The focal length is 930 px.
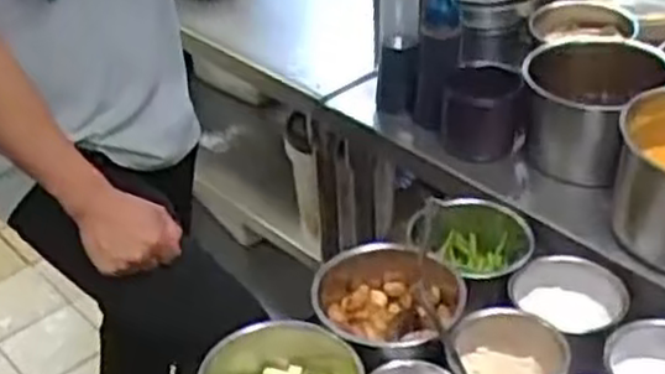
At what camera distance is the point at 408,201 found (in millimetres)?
1547

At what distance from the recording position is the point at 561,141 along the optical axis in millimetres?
1127

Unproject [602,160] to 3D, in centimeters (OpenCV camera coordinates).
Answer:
(31.1, -3.0, 109.3)

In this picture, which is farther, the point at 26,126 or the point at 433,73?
the point at 433,73

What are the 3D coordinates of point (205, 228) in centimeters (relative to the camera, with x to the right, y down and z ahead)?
(-28.3, 9.2, 207.1)

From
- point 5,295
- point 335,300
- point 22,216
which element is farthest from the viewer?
point 5,295

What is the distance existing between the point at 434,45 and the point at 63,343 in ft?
4.469

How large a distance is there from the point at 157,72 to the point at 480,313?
532mm

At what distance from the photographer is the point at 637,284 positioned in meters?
0.982

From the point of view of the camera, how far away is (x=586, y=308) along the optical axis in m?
1.029

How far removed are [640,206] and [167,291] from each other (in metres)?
0.580

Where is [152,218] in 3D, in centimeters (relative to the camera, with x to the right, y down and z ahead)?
(-21.3, 3.7, 109.4)

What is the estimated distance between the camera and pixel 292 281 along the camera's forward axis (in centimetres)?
208.4

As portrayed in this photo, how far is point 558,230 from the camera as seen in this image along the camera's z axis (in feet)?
3.505

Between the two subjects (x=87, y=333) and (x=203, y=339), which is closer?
(x=203, y=339)

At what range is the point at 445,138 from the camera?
1.194 m

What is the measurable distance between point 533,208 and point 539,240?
4.0 cm

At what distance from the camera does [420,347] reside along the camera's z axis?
902 mm

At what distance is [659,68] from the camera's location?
112.3cm

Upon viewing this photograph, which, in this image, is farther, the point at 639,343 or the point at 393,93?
the point at 393,93

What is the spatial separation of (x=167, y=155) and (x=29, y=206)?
20.2cm

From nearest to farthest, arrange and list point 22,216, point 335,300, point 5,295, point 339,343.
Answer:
point 339,343, point 335,300, point 22,216, point 5,295

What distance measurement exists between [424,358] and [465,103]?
0.355 meters
